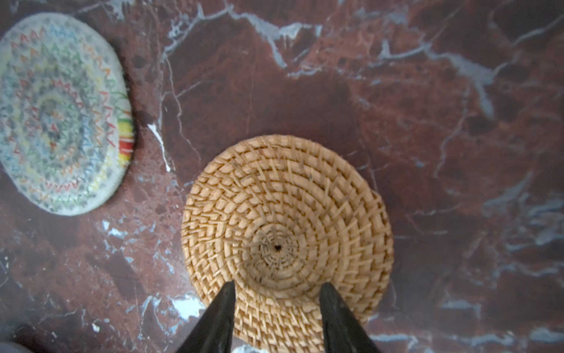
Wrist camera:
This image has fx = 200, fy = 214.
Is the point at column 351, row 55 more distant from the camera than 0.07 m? Yes.
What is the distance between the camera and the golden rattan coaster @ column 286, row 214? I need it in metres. Around 0.097 m.
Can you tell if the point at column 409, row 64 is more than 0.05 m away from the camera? Yes.
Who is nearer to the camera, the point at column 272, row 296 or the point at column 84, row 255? The point at column 272, row 296 is closer to the camera.
